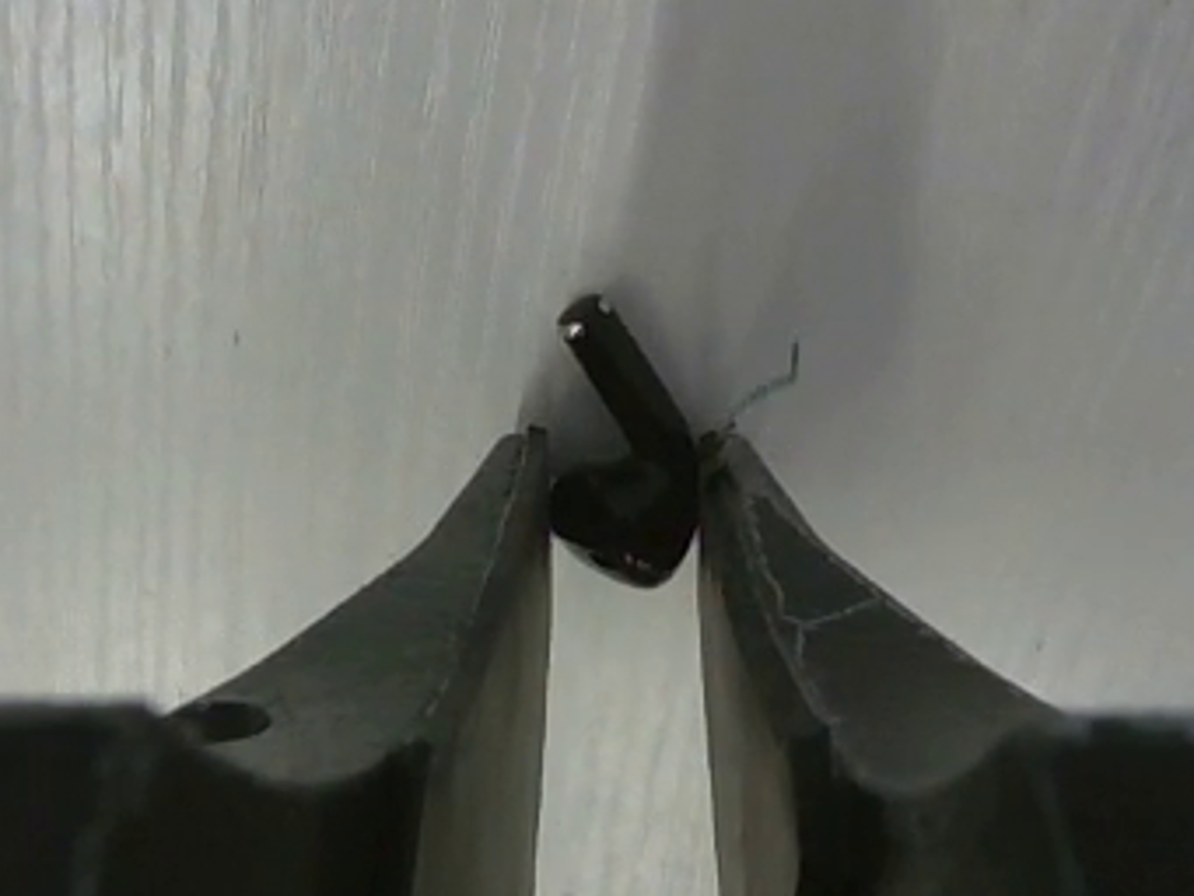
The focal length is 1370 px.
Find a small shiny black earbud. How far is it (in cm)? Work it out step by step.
Pixel: (625, 512)
Edges: (621, 578), (632, 333)
Span in the image = sqrt((632 - 621)**2 + (578 - 333)**2) = 245 px
Physical span ~ 2.7 cm
Depth = focal length * physical span / span in the image = 1370 * 2.7 / 245 = 15.1 cm
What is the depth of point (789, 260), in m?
0.139
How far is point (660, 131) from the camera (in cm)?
13.2
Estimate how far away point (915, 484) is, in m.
0.153
